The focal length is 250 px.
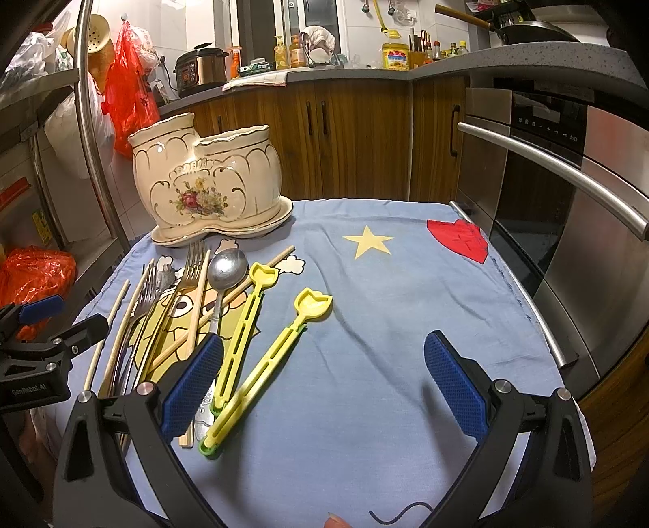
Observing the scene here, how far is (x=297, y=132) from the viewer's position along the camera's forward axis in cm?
95.9

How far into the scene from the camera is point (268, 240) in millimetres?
268

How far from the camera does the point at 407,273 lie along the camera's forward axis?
0.206 meters

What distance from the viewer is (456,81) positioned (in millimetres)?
452

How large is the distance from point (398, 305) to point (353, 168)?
3.272ft

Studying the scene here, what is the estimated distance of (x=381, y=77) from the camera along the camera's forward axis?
77.1 centimetres

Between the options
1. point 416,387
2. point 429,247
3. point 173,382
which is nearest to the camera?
point 173,382

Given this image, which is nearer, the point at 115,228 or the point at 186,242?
the point at 186,242

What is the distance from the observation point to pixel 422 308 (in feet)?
0.568

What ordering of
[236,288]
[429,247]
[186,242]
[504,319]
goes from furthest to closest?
1. [186,242]
2. [429,247]
3. [236,288]
4. [504,319]

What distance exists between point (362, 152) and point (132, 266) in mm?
997

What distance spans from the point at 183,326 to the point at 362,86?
105.4 cm

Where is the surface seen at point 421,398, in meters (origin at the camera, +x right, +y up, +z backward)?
(0.057, -0.075, -0.119)

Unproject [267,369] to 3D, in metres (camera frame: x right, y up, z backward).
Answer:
(-0.032, -0.062, -0.139)

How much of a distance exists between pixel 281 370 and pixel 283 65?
5.537 ft

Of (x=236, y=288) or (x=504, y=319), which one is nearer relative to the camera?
(x=504, y=319)

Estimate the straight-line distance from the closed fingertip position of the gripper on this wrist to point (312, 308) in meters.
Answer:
0.051

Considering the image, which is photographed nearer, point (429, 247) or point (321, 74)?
point (429, 247)

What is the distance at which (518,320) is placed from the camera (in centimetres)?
14.7

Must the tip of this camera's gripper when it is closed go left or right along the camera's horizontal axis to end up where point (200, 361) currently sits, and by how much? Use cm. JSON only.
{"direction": "left", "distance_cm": 4.9}

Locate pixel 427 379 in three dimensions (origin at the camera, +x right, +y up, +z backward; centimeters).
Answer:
(6.3, -6.7, -12.8)

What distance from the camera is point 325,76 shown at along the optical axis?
78.4cm

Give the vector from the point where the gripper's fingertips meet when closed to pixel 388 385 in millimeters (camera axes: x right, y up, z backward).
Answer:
(38, -32, -1)

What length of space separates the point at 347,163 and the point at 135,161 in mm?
965

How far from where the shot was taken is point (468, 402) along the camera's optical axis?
0.066 metres

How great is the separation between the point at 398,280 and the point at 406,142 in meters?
0.987

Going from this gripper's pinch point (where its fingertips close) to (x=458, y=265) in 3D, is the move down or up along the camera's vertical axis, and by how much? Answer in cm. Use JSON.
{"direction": "up", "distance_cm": 3.8}
